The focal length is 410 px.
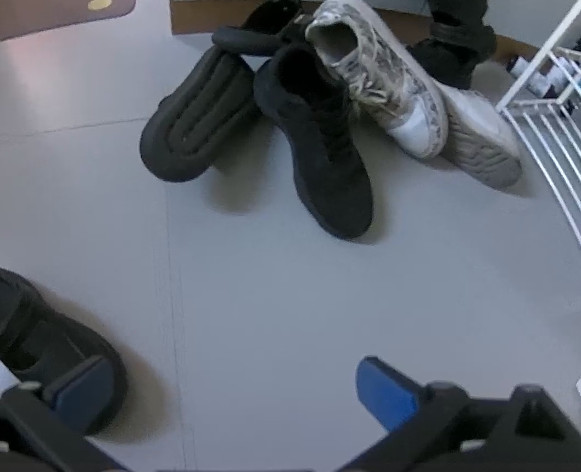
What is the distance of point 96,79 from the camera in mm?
637

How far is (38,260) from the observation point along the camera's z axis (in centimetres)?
48.2

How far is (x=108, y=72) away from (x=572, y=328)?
96.1 centimetres

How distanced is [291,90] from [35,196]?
0.407 meters

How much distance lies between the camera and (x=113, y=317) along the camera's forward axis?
47.2 centimetres

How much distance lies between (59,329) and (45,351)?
3.0 centimetres

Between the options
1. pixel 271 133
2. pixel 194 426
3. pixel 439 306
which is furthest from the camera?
pixel 271 133

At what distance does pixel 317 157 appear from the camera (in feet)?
1.735

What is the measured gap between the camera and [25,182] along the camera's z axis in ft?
1.736

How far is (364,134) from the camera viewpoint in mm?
672

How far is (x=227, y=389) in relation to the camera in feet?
1.515

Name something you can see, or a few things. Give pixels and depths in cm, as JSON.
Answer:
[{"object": "lone black sandal", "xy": [34, 334], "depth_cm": 35.9}, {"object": "patterned white sneaker", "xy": [379, 81], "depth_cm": 55.9}, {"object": "black sneaker", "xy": [324, 152], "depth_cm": 52.5}, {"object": "grey floor", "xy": [17, 142], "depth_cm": 55.7}]

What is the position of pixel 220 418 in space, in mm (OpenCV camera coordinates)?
(-79, 217, 445)

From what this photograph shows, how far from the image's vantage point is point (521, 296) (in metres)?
0.599

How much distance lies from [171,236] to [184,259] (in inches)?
1.51

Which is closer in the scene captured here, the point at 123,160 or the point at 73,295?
the point at 73,295

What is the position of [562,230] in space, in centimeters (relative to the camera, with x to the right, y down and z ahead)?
(54.9, -2.1, 68.4)

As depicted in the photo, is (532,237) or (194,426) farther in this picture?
(532,237)
